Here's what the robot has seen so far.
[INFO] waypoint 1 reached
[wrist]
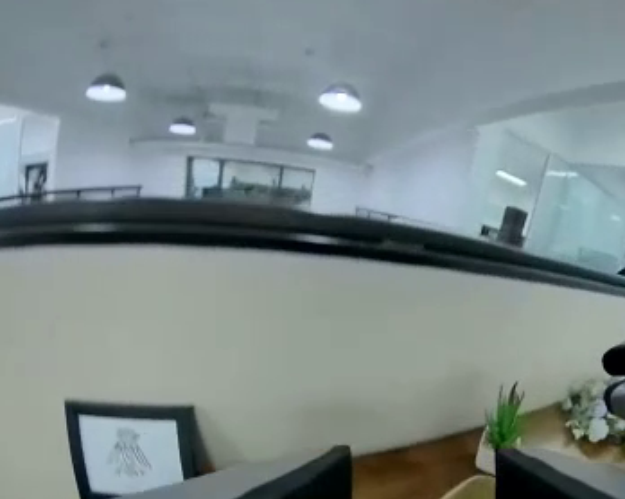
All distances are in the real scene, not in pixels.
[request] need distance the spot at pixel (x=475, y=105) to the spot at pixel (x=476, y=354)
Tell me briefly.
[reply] Approximately 2.891 m.
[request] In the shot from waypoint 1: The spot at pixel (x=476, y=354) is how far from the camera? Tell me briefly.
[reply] 0.288 m or so.
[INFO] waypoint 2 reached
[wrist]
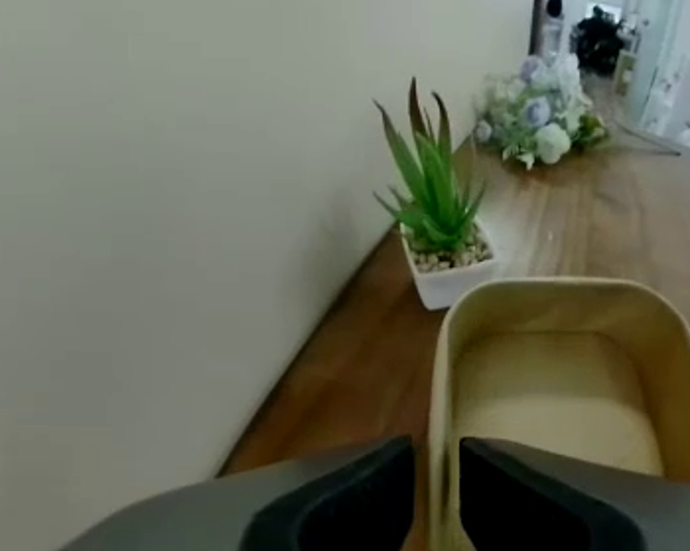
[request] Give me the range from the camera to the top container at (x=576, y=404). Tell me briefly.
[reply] Roughly 0.106 m.
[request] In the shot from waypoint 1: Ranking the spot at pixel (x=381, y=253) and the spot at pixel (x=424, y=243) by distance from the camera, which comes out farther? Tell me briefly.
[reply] The spot at pixel (x=424, y=243), I'd say.
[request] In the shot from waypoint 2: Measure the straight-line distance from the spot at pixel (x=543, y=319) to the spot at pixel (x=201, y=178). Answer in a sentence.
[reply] I get 0.169 m.
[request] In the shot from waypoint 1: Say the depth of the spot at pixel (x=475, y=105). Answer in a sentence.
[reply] I'd say 2.304 m.
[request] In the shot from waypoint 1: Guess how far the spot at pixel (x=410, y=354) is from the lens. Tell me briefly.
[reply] 0.279 m, roughly.
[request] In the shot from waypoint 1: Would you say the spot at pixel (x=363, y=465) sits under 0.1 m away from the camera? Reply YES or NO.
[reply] NO
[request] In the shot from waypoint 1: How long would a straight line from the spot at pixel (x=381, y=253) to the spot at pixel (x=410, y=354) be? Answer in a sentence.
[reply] The distance is about 0.124 m.
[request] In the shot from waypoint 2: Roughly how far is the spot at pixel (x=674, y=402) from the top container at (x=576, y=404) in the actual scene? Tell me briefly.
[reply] Just about 0.052 m.
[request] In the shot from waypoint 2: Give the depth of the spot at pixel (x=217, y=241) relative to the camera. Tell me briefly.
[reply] Approximately 0.140 m.
